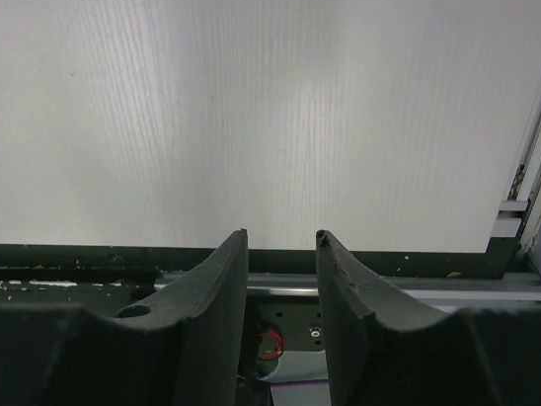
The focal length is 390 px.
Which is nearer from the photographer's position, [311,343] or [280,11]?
[280,11]

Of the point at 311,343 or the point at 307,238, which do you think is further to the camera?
the point at 311,343

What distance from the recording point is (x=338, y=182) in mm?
312

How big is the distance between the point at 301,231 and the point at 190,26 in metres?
0.18

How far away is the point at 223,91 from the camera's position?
27.9 centimetres

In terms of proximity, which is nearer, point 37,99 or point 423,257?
point 37,99

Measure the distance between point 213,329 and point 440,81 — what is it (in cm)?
25.5

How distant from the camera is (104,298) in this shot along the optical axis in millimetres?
392

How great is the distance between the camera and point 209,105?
28.5 centimetres

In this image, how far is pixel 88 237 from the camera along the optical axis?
1.175ft

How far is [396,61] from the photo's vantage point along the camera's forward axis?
26.0 centimetres

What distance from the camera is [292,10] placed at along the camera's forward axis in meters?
0.25

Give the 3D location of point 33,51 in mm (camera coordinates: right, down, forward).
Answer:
(-167, -107, 273)

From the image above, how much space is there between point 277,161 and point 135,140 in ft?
0.37

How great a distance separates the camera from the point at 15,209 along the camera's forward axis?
34.7 cm

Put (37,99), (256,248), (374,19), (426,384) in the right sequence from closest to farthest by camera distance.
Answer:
(426,384) < (374,19) < (37,99) < (256,248)

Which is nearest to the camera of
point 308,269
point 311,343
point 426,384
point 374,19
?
point 426,384

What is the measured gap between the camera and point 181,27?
25.8 centimetres

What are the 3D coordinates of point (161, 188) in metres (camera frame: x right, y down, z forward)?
(-0.091, -0.012, 0.326)

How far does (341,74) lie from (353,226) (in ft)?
0.43

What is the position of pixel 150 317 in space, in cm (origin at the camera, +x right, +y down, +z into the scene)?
(-2.1, 2.0, 7.0)

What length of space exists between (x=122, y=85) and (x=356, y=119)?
17.3 cm

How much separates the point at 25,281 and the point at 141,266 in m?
0.11
